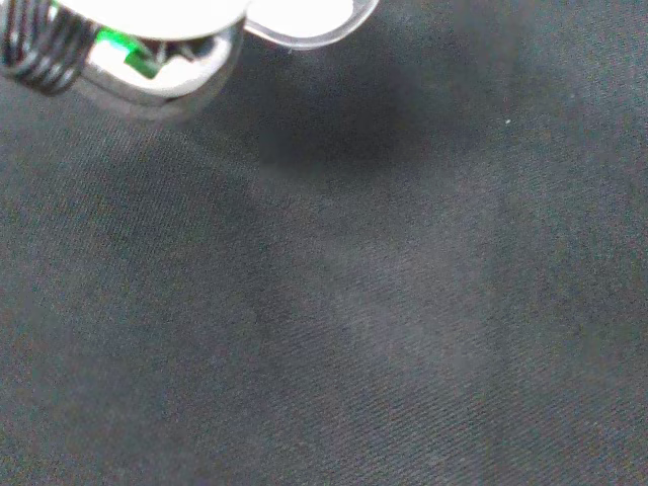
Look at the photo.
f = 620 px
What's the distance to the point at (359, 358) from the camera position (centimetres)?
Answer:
approximately 12.0 centimetres
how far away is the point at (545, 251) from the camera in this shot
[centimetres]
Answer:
approximately 13.9 centimetres
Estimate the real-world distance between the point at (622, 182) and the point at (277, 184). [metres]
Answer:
approximately 0.085 metres
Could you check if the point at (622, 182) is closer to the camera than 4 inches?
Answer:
no
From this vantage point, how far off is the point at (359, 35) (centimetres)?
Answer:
approximately 15.8 centimetres
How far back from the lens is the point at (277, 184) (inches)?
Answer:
approximately 5.3 inches
